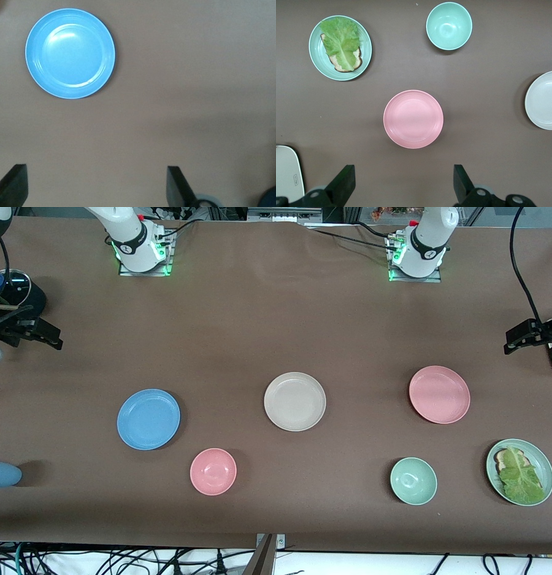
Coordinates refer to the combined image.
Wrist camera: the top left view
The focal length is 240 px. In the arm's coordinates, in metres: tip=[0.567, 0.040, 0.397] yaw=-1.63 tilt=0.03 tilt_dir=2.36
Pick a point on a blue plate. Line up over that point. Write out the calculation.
Blue plate: at (71, 54)
Going straight down, the gripper lands at: (112, 86)
Error right in the image ≈ -0.093 m
Error up in the image ≈ 0.077 m
Image right, in the arm's axes = (cos(yaw), sin(yaw)) = (cos(-1.63), sin(-1.63)) = (-0.059, -0.998)
Image up, in the arm's axes = (-sin(yaw), cos(yaw)) = (0.998, -0.059)
Move = error right × image right + error up × image up = -0.093 × (-0.059, -0.998) + 0.077 × (0.998, -0.059) = (0.082, 0.088) m
Goal = tip + move = (0.567, 0.040) + (0.082, 0.088) = (0.649, 0.128) m
Distance to move = √(0.082² + 0.088²) = 0.120 m
Already lined up (within 0.02 m)? 0.120 ≥ 0.02, so no
